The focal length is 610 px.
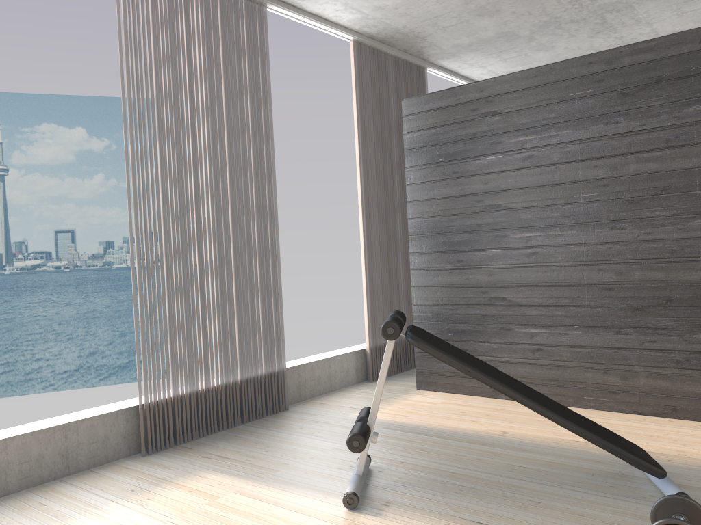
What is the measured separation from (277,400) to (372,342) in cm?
110

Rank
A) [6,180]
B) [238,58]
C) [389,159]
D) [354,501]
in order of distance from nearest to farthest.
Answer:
1. [354,501]
2. [238,58]
3. [389,159]
4. [6,180]

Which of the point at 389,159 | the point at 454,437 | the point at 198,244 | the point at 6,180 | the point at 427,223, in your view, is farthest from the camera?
the point at 6,180

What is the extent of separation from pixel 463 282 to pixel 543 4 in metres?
2.12

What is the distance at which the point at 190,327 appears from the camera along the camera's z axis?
3502 millimetres

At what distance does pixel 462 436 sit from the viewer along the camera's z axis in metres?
3.30

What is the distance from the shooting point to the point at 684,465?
8.90ft

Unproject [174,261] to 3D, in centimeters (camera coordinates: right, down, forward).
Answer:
(-100, -1, 345)

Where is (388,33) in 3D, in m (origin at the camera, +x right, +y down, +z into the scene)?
(0.30, -1.82, 4.83)

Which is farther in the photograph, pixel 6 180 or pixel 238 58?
pixel 6 180

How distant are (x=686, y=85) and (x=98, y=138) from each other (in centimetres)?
3153

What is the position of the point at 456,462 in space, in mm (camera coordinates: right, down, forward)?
(509, 957, 2902)

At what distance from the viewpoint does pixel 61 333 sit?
30046 mm

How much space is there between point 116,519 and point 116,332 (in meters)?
30.7

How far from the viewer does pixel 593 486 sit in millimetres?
2531

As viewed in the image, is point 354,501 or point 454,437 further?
point 454,437

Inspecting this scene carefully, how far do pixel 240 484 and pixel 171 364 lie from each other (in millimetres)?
938

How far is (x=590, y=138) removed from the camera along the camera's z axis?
3642 millimetres

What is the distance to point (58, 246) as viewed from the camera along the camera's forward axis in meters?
30.0

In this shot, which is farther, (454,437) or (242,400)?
(242,400)

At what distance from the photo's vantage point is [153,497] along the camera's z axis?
2665mm

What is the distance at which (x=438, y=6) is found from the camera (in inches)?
171

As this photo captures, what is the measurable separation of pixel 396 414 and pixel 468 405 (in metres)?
0.49
